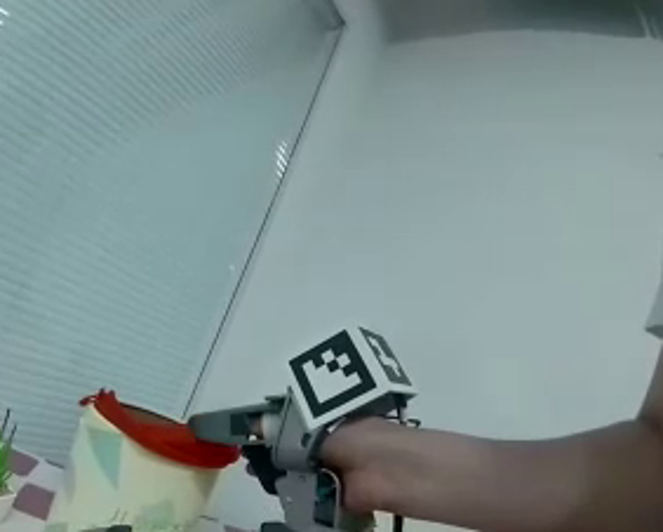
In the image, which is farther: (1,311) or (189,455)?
(1,311)

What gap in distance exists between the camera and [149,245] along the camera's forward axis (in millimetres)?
738

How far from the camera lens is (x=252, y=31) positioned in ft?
3.228

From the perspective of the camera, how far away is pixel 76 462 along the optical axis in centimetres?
25.3

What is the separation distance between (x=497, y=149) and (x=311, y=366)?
1186 mm

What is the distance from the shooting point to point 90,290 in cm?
61.5

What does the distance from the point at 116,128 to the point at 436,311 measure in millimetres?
915

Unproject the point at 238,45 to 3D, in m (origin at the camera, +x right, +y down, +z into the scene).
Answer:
(-0.211, -0.619, 0.939)

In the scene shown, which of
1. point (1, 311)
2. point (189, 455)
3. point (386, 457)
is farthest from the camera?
point (1, 311)

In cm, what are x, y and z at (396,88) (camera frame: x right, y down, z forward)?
(28.4, -71.0, 149.2)

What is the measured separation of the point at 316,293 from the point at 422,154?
60.4 centimetres

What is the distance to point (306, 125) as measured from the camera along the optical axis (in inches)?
47.97

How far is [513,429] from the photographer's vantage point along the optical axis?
2.727 feet

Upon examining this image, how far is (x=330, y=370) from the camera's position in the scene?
27.2 cm

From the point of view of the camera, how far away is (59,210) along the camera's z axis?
1.815 feet

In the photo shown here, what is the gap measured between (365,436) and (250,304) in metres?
0.808

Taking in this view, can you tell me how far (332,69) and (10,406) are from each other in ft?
4.675

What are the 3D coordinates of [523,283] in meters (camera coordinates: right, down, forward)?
(0.522, 0.029, 1.000)

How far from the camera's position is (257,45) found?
1.004 metres

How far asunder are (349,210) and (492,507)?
1.113m

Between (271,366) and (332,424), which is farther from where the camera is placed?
(271,366)

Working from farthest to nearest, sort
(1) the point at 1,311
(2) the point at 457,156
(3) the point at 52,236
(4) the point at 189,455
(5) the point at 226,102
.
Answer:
(2) the point at 457,156 → (5) the point at 226,102 → (3) the point at 52,236 → (1) the point at 1,311 → (4) the point at 189,455

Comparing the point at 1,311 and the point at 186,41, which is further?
the point at 186,41
